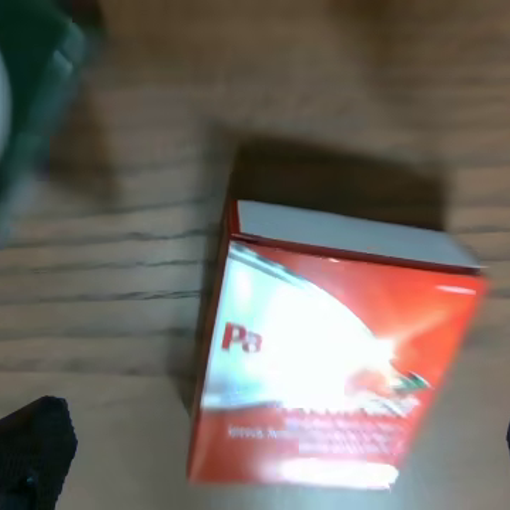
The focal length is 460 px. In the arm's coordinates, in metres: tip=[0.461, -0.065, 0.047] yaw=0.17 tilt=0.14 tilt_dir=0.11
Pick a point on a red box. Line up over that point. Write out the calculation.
Red box: at (326, 356)
Going straight down, the gripper lands at: (261, 333)
Gap right in the picture ≈ 0.018 m
Gap up in the picture ≈ -0.009 m
Picture right, in the arm's axes = (cos(yaw), sin(yaw)) = (cos(0.17), sin(0.17)) = (0.986, 0.169)
Picture up, in the arm's axes = (-sin(yaw), cos(yaw)) = (-0.169, 0.986)
Move = gap right * picture right + gap up * picture up = 0.018 * (0.986, 0.169) + (-0.009) * (-0.169, 0.986) = (0.019, -0.006) m
Target = tip + move = (0.461, -0.065) + (0.019, -0.006) = (0.480, -0.071) m
Length of the move = sqrt(0.019^2 + (-0.006)^2) = 0.01992 m
Lined up to begin with (within 0.02 m)? 0.01992 < 0.02, so yes
